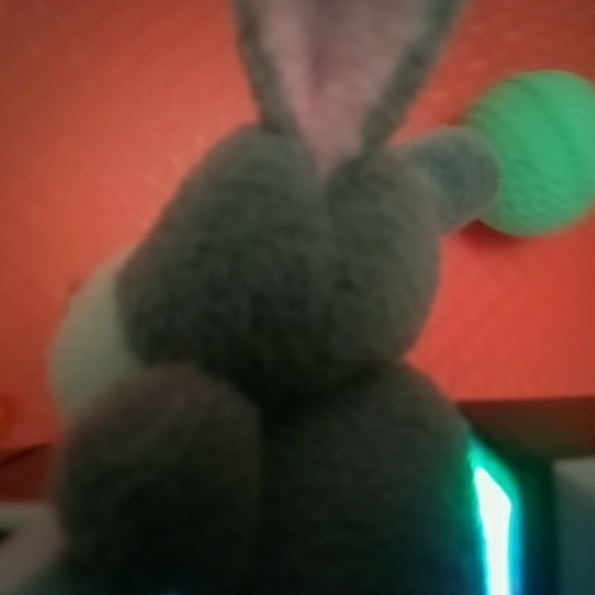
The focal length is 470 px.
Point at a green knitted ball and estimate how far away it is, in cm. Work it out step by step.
Location: (550, 125)
Edge pixels: (537, 71), (560, 229)
Span in the image = √((560 − 537)² + (229 − 71)²) = 160 px
Real span ≈ 3.7 cm
Distance = focal length × real span / span in the image = 470 × 3.7 / 160 = 10.9 cm
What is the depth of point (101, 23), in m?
0.117
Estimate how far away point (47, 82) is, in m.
0.116
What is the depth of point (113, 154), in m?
0.120
